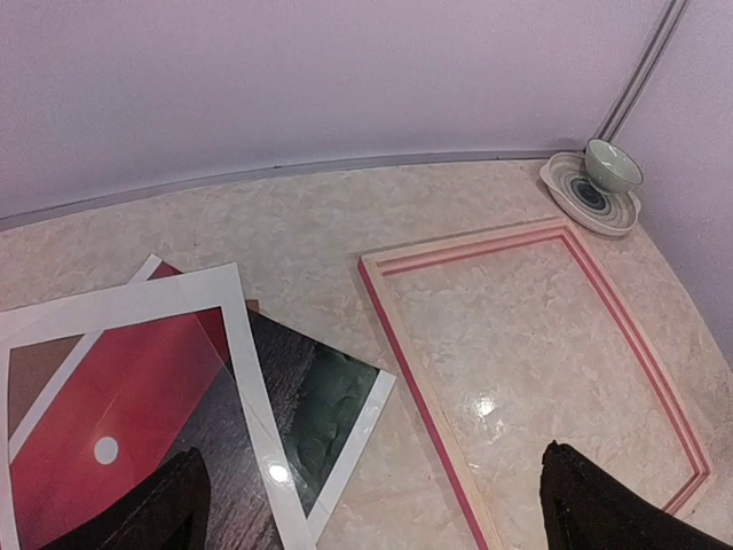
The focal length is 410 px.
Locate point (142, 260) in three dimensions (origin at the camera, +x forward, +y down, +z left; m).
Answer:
(0.412, -0.017, 0.256)

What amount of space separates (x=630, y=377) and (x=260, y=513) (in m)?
0.447

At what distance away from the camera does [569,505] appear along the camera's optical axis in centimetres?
7.7

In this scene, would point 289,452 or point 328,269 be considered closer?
point 289,452

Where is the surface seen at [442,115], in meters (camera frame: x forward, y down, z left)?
(0.571, -0.242, -0.113)

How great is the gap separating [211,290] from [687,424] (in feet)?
1.963

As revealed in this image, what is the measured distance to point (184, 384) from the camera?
0.339 m

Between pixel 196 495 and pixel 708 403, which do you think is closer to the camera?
pixel 196 495

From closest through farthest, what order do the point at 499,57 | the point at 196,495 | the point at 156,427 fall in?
the point at 196,495 → the point at 156,427 → the point at 499,57

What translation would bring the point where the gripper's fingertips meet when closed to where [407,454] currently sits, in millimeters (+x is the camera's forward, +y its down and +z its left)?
(248, 111, -35)

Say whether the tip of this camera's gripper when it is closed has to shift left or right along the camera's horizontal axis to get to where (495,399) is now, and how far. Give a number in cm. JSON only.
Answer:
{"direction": "right", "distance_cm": 12.9}

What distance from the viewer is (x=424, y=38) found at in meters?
0.450

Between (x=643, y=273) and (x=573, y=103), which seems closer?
(x=643, y=273)

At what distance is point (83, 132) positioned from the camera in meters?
0.385

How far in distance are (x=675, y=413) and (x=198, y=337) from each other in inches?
22.46

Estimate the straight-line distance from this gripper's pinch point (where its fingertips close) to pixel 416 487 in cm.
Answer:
27.1

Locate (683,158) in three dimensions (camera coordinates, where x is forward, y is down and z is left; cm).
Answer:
(55.9, -21.4, -57.5)

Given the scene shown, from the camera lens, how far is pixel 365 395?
0.355 meters

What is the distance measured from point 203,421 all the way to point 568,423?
1.204 ft

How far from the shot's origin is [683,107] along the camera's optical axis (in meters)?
0.531

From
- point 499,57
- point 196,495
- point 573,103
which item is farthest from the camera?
point 573,103

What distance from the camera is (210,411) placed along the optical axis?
12.97 inches

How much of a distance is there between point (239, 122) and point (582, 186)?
21.96 inches

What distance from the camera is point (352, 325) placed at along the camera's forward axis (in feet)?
1.349

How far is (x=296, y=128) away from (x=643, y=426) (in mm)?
584

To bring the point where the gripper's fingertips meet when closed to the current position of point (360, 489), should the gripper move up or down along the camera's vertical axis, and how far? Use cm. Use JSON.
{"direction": "down", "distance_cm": 13.4}

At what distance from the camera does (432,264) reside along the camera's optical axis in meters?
0.475
